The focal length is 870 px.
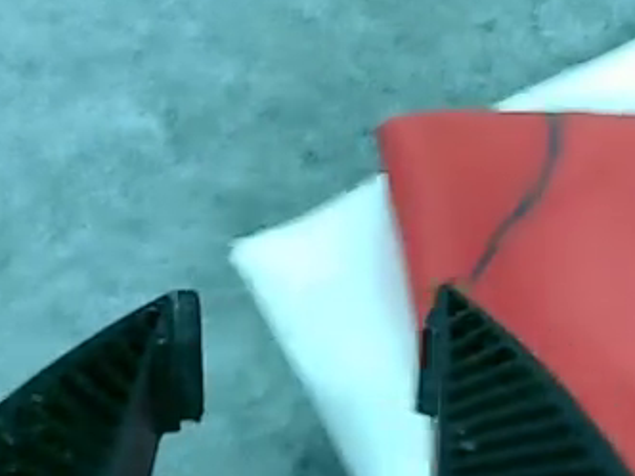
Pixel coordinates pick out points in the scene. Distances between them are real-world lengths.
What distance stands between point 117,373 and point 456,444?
0.043 meters

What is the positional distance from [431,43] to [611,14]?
0.052 meters

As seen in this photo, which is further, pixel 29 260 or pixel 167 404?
pixel 29 260

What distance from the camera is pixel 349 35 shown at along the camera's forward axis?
217 millimetres

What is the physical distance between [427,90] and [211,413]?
0.314 feet

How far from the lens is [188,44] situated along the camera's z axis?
0.674ft

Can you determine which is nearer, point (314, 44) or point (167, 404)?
point (167, 404)

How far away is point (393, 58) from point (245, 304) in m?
0.073

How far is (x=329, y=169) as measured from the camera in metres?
0.212

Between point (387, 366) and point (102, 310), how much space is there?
64 millimetres

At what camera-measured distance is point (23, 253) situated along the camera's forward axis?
19.0 centimetres

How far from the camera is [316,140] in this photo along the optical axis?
0.695ft

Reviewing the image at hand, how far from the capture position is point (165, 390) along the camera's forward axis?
12.3cm

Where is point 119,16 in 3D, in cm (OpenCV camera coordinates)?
(-4.7, -5.3, 20.2)

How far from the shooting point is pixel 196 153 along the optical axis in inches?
7.99

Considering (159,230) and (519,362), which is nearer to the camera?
(519,362)

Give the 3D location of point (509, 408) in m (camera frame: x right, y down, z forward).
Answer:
(0.022, 0.020, 0.106)

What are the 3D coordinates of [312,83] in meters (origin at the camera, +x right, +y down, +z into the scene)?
(-0.001, -0.038, 0.213)

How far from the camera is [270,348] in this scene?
0.668 ft

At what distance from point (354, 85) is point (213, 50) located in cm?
3.6

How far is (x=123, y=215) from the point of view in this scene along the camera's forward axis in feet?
0.646
